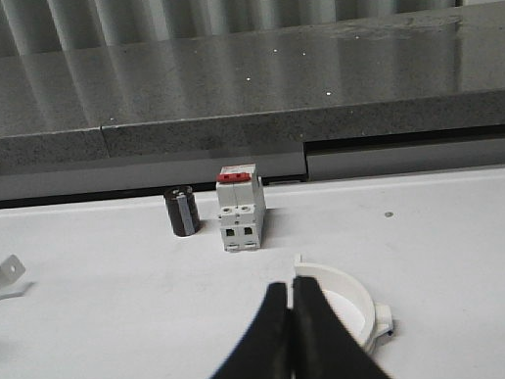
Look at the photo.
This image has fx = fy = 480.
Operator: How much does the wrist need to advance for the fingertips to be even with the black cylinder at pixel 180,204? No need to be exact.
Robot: 0.36 m
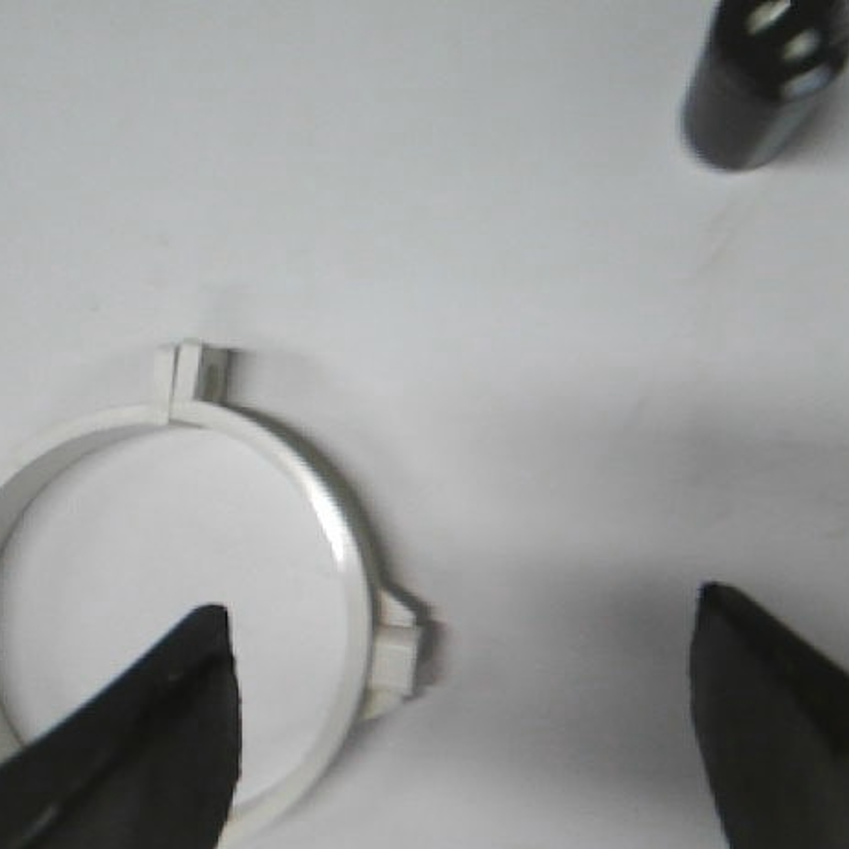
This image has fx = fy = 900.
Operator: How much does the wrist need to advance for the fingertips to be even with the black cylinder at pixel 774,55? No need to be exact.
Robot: 0.11 m
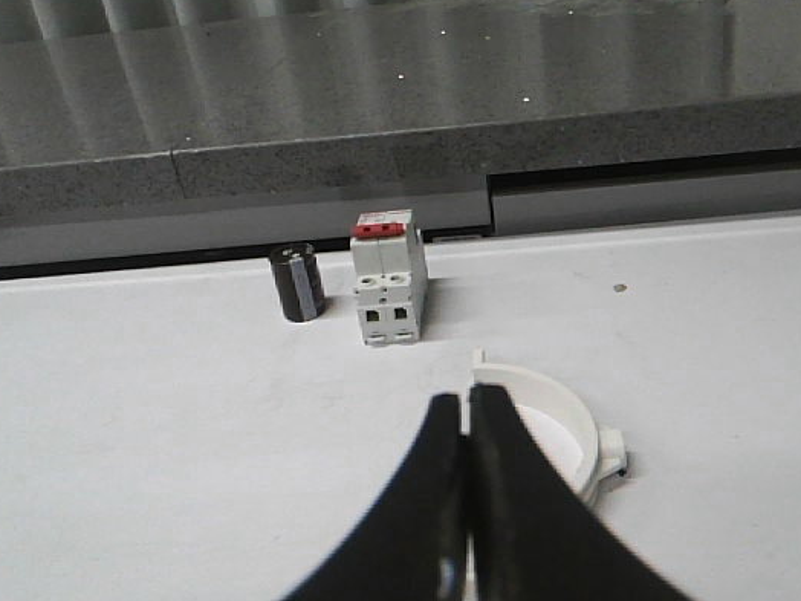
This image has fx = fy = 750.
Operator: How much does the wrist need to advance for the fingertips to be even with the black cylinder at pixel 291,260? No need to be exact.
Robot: 0.36 m
